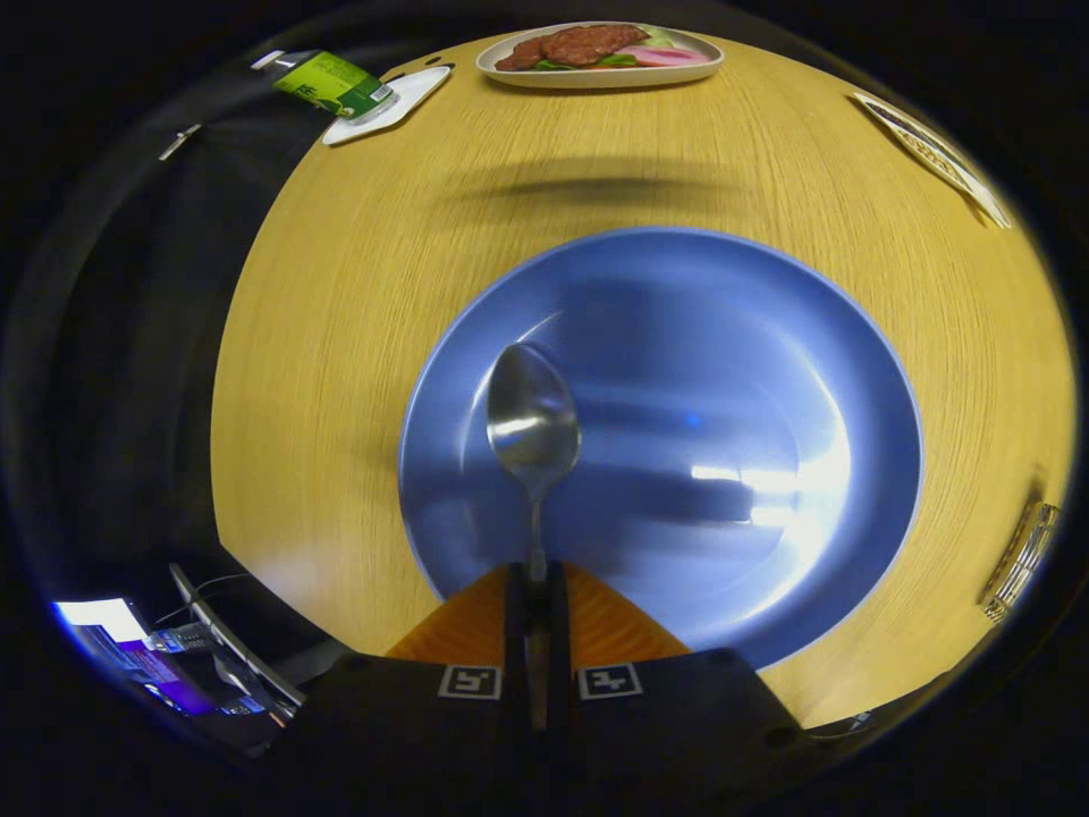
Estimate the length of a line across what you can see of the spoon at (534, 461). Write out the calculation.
Physical size ≈ 3.1 cm
Edge pixels: (505, 470), (578, 448)
Size in pixels = √((578 − 505)² + (470 − 448)²) = 76 px
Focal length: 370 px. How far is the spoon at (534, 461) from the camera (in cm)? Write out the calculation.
Distance from the camera = focal length × physical size ÷ size in pixels = 370 × 3.1 ÷ 76 = 15.1 cm
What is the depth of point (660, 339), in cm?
13.9
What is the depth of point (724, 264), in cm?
11.7
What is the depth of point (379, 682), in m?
0.054
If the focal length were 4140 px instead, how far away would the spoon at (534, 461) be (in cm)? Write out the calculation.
Distance from the camera = focal length × physical size ÷ size in pixels = 4140 × 3.1 ÷ 76 = 168.9 cm
